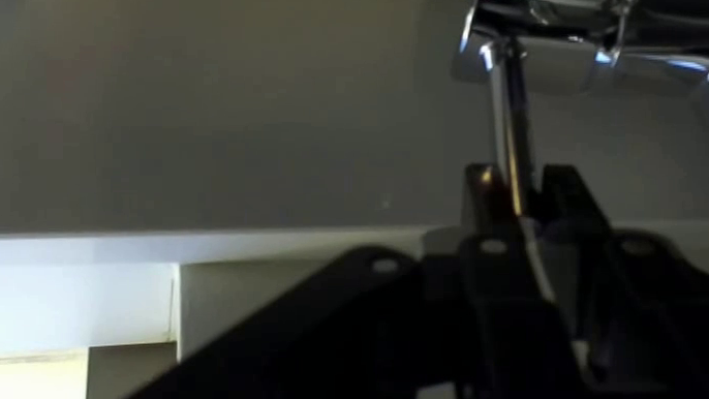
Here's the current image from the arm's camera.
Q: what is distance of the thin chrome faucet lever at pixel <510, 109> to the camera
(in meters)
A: About 0.189 m.
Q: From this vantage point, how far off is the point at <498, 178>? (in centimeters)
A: Somewhere near 16.0 cm.
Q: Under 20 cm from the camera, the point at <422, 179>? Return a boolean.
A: false
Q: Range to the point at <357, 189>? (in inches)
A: 9.4 in.
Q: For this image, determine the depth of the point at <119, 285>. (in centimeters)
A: Its depth is about 24.5 cm.
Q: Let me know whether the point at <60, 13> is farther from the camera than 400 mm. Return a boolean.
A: false
